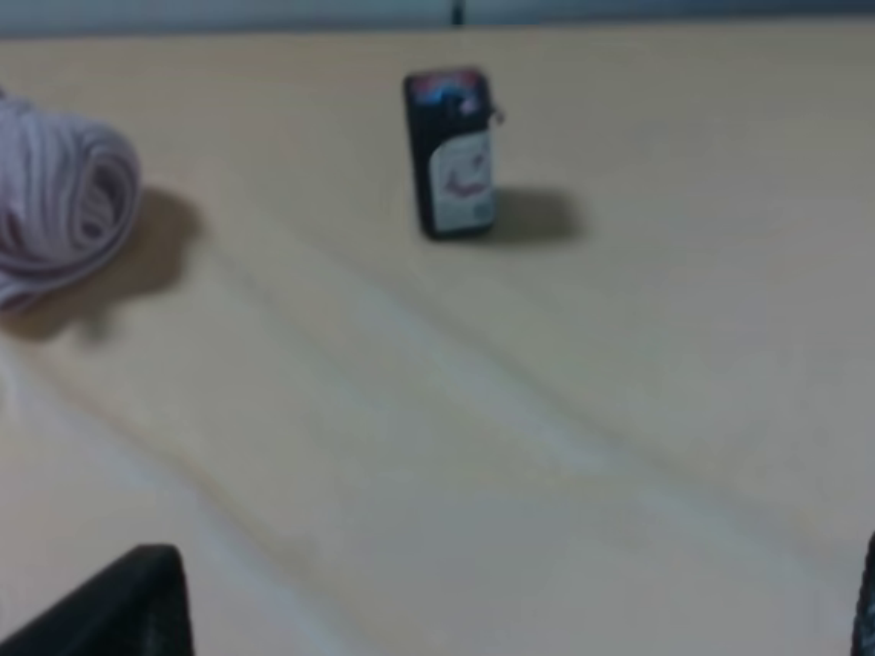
forward fingertip travel left to the small dark jar at (452,150): 37.8 cm
the small dark jar at (452,150) lateral offset from jaws: left by 1.2 cm
